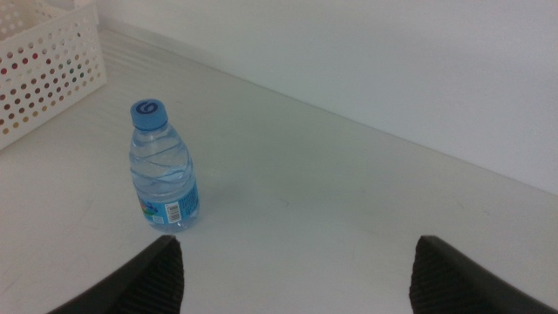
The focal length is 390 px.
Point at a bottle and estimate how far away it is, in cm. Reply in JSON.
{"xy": [163, 170], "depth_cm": 39.6}
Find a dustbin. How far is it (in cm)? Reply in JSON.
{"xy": [44, 71], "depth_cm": 54.8}
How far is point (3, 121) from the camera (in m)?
0.528
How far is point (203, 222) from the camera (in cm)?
49.2
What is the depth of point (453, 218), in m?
0.510
